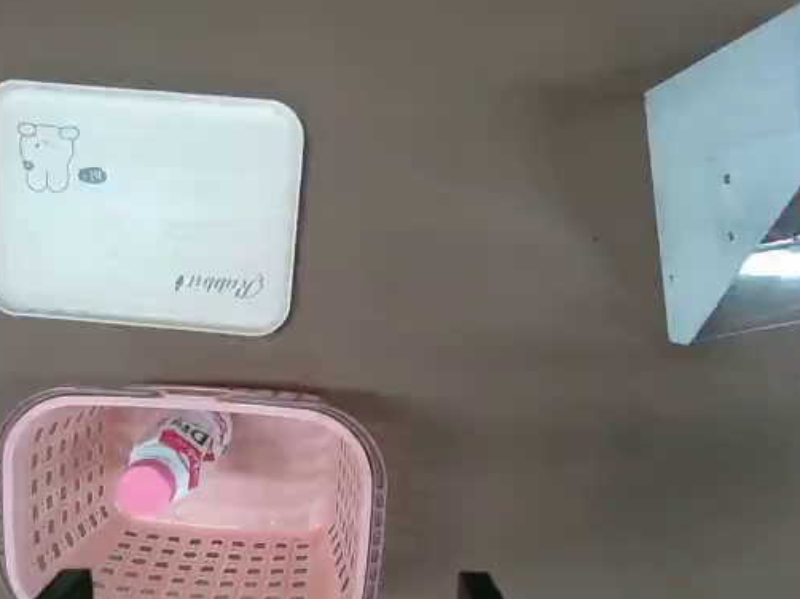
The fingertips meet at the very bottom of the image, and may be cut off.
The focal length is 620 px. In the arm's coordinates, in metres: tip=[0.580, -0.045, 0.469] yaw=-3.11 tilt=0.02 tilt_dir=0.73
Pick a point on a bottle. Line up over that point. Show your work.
Bottle: pixel (166, 467)
Spot straight below the gripper: (319, 364)
Gap right in the picture ≈ -0.106 m
Gap up in the picture ≈ -0.054 m
Picture right, in the arm's axes = (cos(yaw), sin(yaw)) = (cos(-3.11), sin(-3.11)) = (-1.000, -0.032)
Picture up, in the arm's axes = (-sin(yaw), cos(yaw)) = (0.032, -1.000)
Move = gap right × picture right + gap up × picture up = -0.106 × (-1.000, -0.032) + (-0.054) × (0.032, -1.000) = (0.104, 0.057) m
Target = tip + move = (0.580, -0.045) + (0.104, 0.057) = (0.684, 0.012) m
Length of the move = √(0.104² + 0.057²) = 0.119 m
Lined up before the move (within 0.02 m)? 0.119 ≥ 0.02, so no
